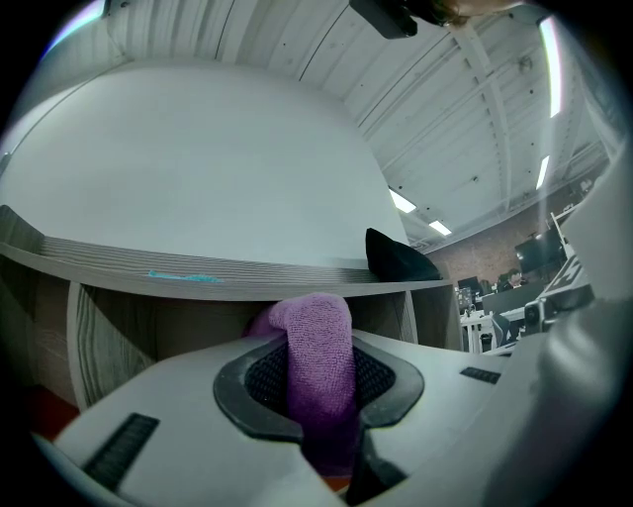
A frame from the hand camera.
Of the spot at pixel (353, 345) and the spot at pixel (260, 278), which lies nearer to the camera? Answer: The spot at pixel (353, 345)
Can you see whether the purple cloth seen at (318, 376) or the spot at pixel (235, 135) is farther from the camera? Answer: The spot at pixel (235, 135)
how far away is the spot at pixel (290, 221) from the camera in this shot
Measure in centimeters. Answer: 29.0 cm
what depth is the spot at pixel (223, 353) at
Measure in centimeters. Answer: 6.2 cm
